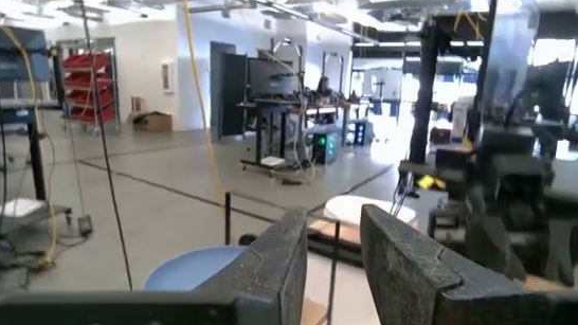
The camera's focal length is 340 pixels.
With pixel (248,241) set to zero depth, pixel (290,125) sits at 13.4 feet.
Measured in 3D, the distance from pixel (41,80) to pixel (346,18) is 13.3 feet.
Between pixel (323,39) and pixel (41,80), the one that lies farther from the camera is pixel (323,39).
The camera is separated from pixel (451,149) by 3.0 feet.
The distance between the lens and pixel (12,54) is 7.8 feet.
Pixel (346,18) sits 16.9 feet from the camera.
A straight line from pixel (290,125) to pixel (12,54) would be 10.2 feet long.
